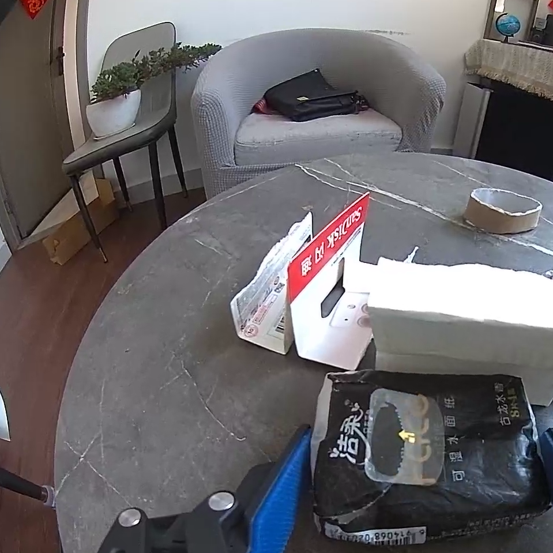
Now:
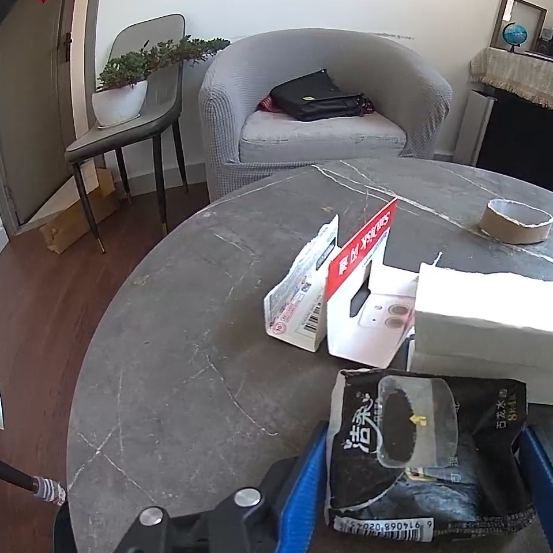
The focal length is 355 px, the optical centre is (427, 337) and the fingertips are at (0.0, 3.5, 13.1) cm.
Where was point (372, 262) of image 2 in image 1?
[344, 259]
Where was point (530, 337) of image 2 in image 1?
[495, 334]
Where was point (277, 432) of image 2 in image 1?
[245, 437]
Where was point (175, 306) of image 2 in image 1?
[156, 313]
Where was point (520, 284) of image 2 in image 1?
[487, 276]
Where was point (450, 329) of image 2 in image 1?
[408, 325]
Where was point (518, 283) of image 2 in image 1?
[484, 275]
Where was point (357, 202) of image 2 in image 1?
[339, 199]
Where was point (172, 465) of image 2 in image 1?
[147, 470]
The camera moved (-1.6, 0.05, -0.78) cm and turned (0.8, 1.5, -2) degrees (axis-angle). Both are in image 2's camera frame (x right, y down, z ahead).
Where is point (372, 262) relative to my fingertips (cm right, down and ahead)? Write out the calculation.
In image 1: (344, 259)
Lens distortion: small
Corrected for the turn = (344, 259) rotated by (-0.8, -1.5, 2) degrees = (337, 261)
Shift in x = 337 - 372 = -35 px
Pixels from centre = 337 - 427 = -90 px
Depth = (focal length * move right - pixels from centre * move ahead) / shift = (355 * (-1.6) - (-90) * (-0.78)) / (-35) = (-568 - 70.2) / (-35) = -638.2 / (-35) = 18.2 cm
Right of the camera ≈ -2.9 cm
Down from the camera ≈ -4.0 cm
From the fingertips = (right, down, depth) - fingertips = (-2.9, -4.0, 18.2) - (0.0, 3.5, 13.1) = (-2.9, -7.5, 5.1) cm
Would the fingertips close on that exact spot? no
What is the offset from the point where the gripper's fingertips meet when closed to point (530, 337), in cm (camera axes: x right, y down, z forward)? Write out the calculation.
In image 1: (495, 334)
Lens distortion: small
Corrected for the turn = (495, 334) rotated by (-0.8, -1.5, 2) degrees = (485, 341)
Shift in x = 485 - 530 = -45 px
Pixels from centre = 485 - 427 = 58 px
Depth = (focal length * move right - pixels from centre * move ahead) / shift = (355 * (-1.6) - 58 * (-0.78)) / (-45) = (-568 - (-45.24)) / (-45) = -522.76 / (-45) = 11.6 cm
Right of the camera = (x - centre x) * depth / focal length = (530 - 427) * 11.6 / 355 = 3.4 cm
Down from the camera = (y - centre y) * depth / focal length = (337 - 337) * 11.6 / 355 = 0.0 cm
From the fingertips = (right, down, depth) - fingertips = (3.4, 0.0, 11.6) - (0.0, 3.5, 13.1) = (3.4, -3.5, -1.5) cm
Would the fingertips close on that exact spot? no
